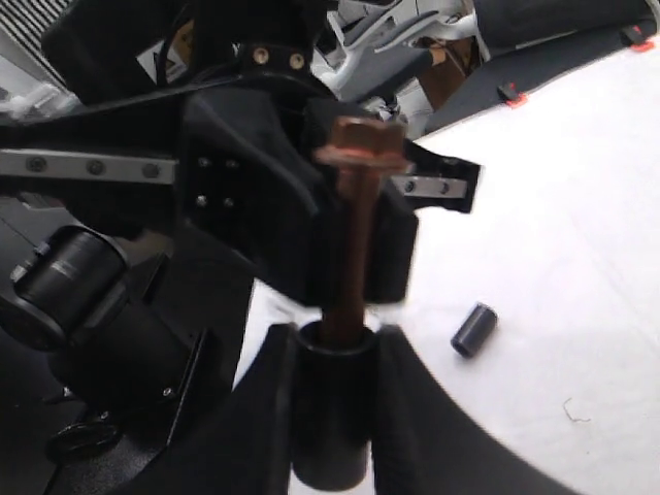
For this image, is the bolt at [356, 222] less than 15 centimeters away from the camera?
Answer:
yes
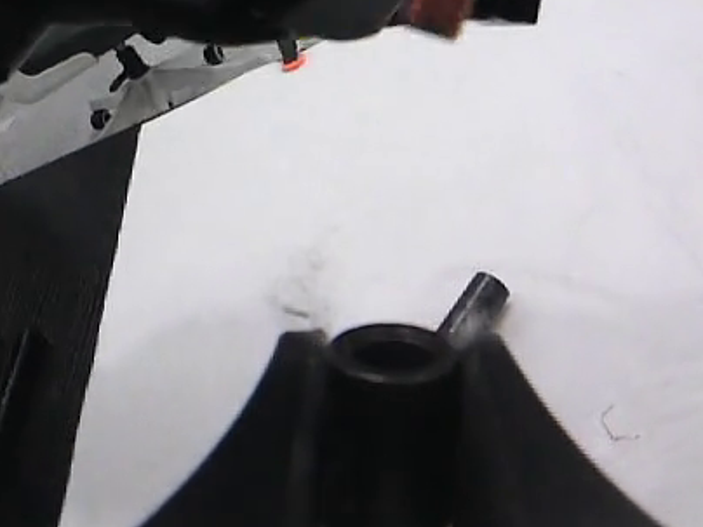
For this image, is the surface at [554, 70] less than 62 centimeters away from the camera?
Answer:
yes
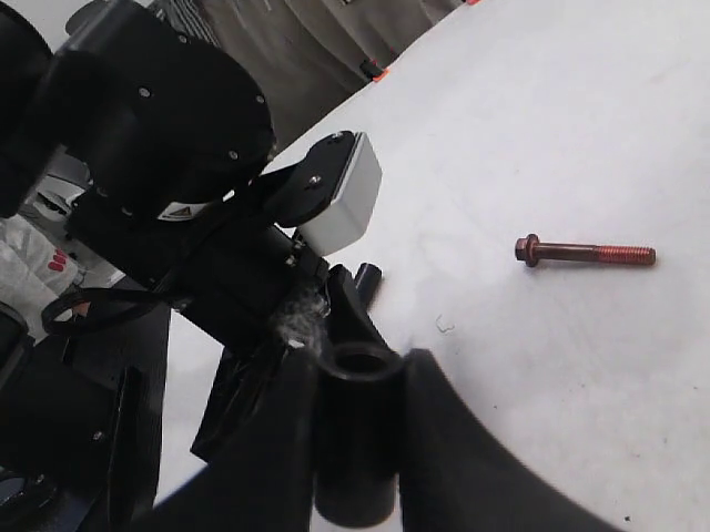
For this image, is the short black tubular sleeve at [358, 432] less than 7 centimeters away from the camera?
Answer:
no
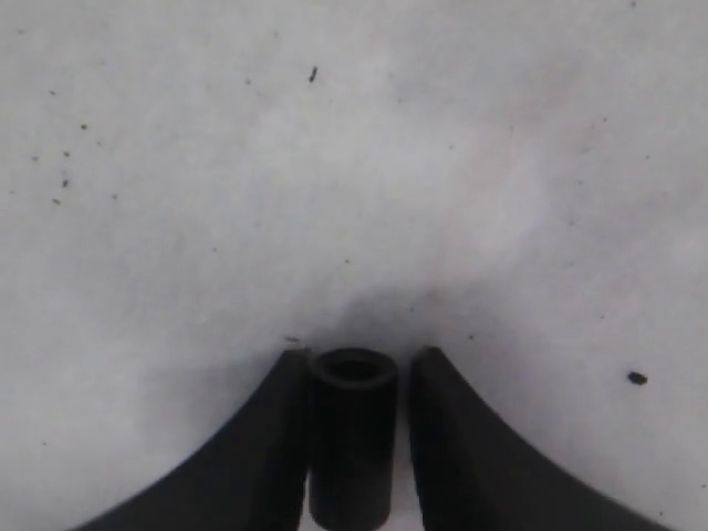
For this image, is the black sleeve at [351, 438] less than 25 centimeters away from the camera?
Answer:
yes
